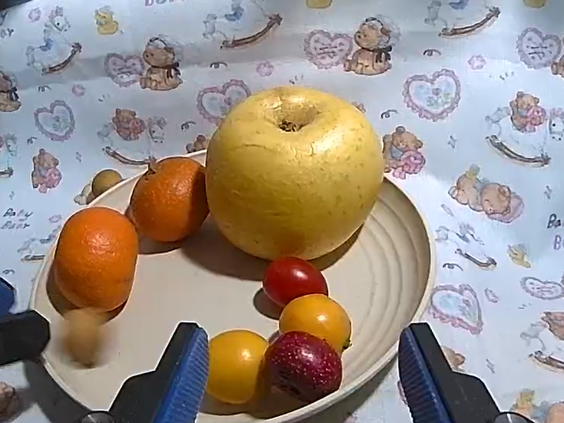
Prompt: If this photo were cropped to just its right half, would most of the printed cloth at (532, 94) survive the crop?
A. no
B. yes
Response: B

Prompt: Which border of the frame, left or right, lies furthest from the printed cloth at (532, 94)?
A. left
B. right
Response: A

Prompt: Is the arm less likely to bump nearby things while moving the dark red fruit at (302, 364) than while moving the large yellow fruit at (293, 160)?
A. no
B. yes
Response: B

Prompt: Sorting the dark red fruit at (302, 364) and the large yellow fruit at (293, 160) by pixel row counted from the top, smallest first, which ends up first in the list: the large yellow fruit at (293, 160) or the dark red fruit at (302, 364)?
A. the large yellow fruit
B. the dark red fruit
Response: A

